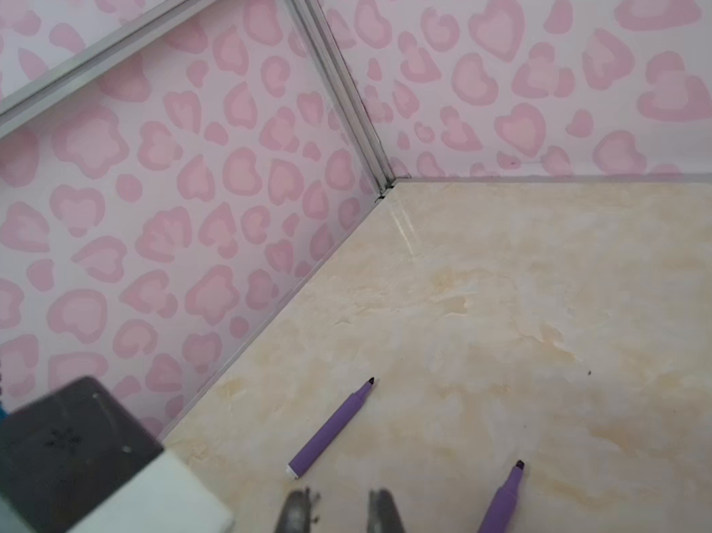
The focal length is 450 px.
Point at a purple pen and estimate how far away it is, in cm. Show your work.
Position in the image: (321, 440)
Edge pixels: (290, 475), (374, 379)
Apparent size = √((374 - 290)² + (475 - 379)²) = 128 px
Actual size ≈ 12.2 cm
Distance from the camera = focal length × actual size / apparent size = 450 × 12.2 / 128 = 42.9 cm
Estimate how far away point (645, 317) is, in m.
0.394
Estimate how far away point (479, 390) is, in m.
0.422
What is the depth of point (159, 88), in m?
0.631
